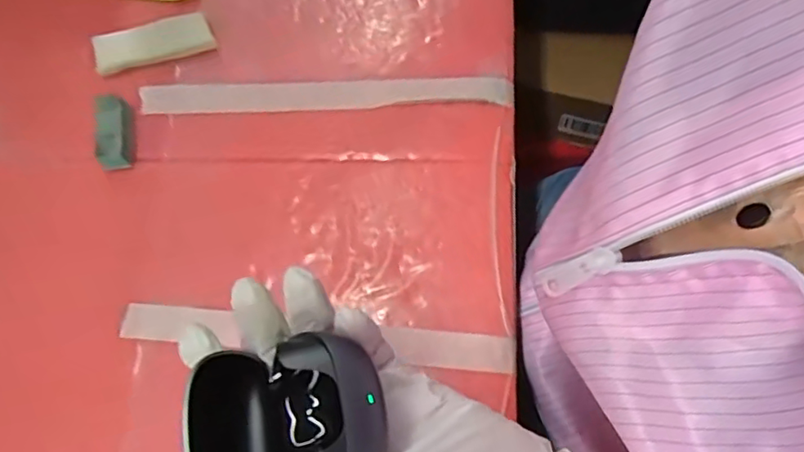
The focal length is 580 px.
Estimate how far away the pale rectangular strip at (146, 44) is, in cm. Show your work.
Edge pixels: (94, 57), (211, 29)
True span ≈ 7.3 cm
Span in the image = sqrt((211 - 94)^2 + (57 - 29)^2) = 120 px
Distance = focal length * true span / span in the image = 580 * 7.3 / 120 = 35.3 cm
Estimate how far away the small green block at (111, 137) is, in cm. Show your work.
Edge pixels: (113, 94), (115, 171)
True span ≈ 4.4 cm
Span in the image = sqrt((115 - 113)^2 + (171 - 94)^2) = 77 px
Distance = focal length * true span / span in the image = 580 * 4.4 / 77 = 33.1 cm
